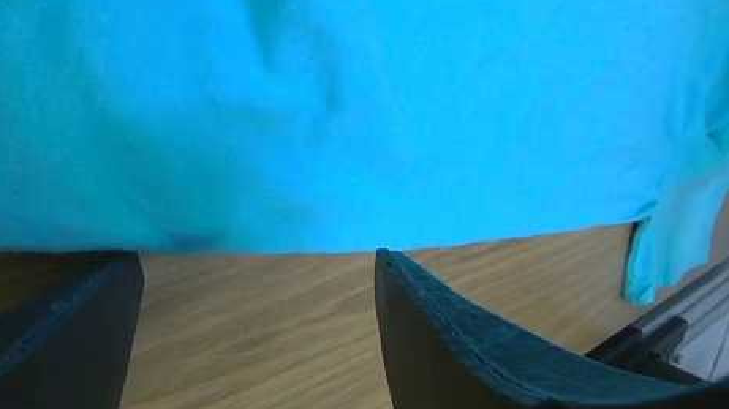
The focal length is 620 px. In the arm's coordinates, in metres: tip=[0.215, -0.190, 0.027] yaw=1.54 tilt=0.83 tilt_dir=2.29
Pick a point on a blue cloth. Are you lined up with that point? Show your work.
Blue cloth: at (272, 29)
Going straight down, the gripper lands at: (211, 236)
Offset right in the picture ~ 0.018 m
Offset up in the picture ~ 0.053 m
Picture right, in the arm's axes = (cos(yaw), sin(yaw)) = (cos(1.54), sin(1.54)) = (0.031, 1.000)
Picture up, in the arm's axes = (-sin(yaw), cos(yaw)) = (-1.000, 0.031)
Move = offset right * picture right + offset up * picture up = 0.018 * (0.031, 1.000) + 0.053 * (-1.000, 0.031) = (-0.052, 0.020) m
Target = tip + move = (0.215, -0.190) + (-0.052, 0.020) = (0.163, -0.170) m
Distance to move = sqrt((-0.052)**2 + 0.020**2) = 0.056 m
Lined up (within 0.02 m)? 0.056 >= 0.02, so no
